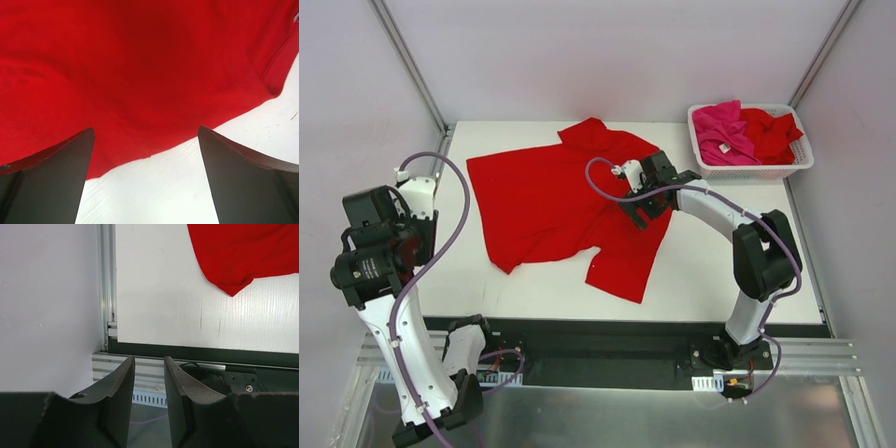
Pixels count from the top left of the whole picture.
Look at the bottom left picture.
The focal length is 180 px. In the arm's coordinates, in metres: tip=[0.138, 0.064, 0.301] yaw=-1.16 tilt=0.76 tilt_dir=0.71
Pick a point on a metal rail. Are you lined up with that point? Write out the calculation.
Metal rail: pixel (149, 364)
Where the gripper would land if lowered straight down: (183, 325)
Gap right in the image: about -0.084 m
Gap up in the image: about -0.102 m
Image right, in the arm's axes = (cos(yaw), sin(yaw)) = (cos(-1.16), sin(-1.16)) = (0.399, -0.917)
Image up, in the arm's axes = (-sin(yaw), cos(yaw)) = (0.917, 0.399)
Move = gap right * image right + gap up * image up = -0.084 * (0.399, -0.917) + (-0.102) * (0.917, 0.399) = (-0.127, 0.036) m
Goal = tip + move = (0.138, 0.064) + (-0.127, 0.036) = (0.011, 0.100) m
Length of the move = sqrt((-0.127)^2 + 0.036^2) = 0.132 m
Lined up (within 0.02 m)? 0.132 >= 0.02, so no
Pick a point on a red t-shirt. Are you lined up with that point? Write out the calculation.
Red t-shirt: pixel (238, 256)
Where the gripper would land if lowered straight down: (183, 325)
Gap right in the image: about 0.107 m
Gap up in the image: about 0.144 m
Image right, in the arm's axes = (cos(yaw), sin(yaw)) = (cos(-1.16), sin(-1.16)) = (0.399, -0.917)
Image up, in the arm's axes = (-sin(yaw), cos(yaw)) = (0.917, 0.399)
Move = gap right * image right + gap up * image up = 0.107 * (0.399, -0.917) + 0.144 * (0.917, 0.399) = (0.175, -0.041) m
Goal = tip + move = (0.138, 0.064) + (0.175, -0.041) = (0.313, 0.023) m
Length of the move = sqrt(0.175^2 + (-0.041)^2) = 0.180 m
Lined up (within 0.02 m)? 0.180 >= 0.02, so no
